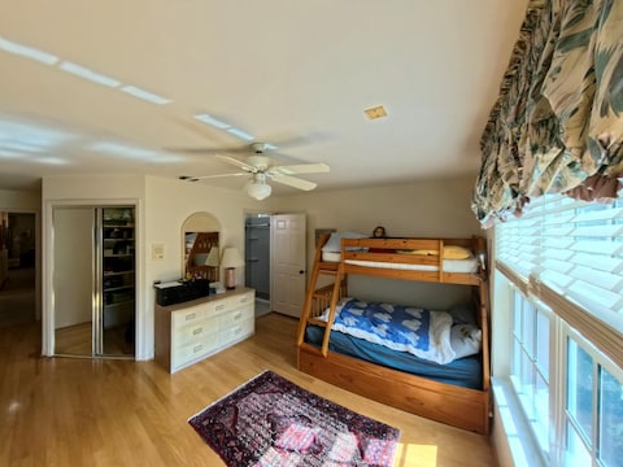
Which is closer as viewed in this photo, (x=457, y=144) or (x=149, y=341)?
(x=457, y=144)

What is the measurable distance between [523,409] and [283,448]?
159 centimetres

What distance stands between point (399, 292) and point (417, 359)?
1461 mm

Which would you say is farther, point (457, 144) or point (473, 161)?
point (473, 161)

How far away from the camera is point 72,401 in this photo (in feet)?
7.76

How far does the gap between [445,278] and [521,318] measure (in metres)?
0.62

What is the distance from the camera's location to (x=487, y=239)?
2.78 metres

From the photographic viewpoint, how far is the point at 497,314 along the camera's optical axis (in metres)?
2.35

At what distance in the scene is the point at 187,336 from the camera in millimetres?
3055

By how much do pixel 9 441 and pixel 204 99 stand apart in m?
2.75

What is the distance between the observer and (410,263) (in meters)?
2.70

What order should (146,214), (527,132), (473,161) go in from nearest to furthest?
1. (527,132)
2. (473,161)
3. (146,214)

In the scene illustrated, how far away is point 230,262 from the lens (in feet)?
12.7

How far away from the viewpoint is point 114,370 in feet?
9.54

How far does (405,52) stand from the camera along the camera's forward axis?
1030 millimetres

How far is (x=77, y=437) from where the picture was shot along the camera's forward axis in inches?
77.6

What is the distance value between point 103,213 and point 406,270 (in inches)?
139

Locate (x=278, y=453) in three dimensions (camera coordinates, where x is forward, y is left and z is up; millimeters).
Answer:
(1925, 239, -1519)

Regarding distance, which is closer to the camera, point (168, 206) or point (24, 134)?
point (24, 134)

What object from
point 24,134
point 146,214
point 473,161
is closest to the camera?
point 24,134

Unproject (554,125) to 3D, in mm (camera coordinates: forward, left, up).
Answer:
(623, -516, 231)

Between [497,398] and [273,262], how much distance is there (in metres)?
3.67

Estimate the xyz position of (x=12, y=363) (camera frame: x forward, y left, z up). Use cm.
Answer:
(294, 331, -144)
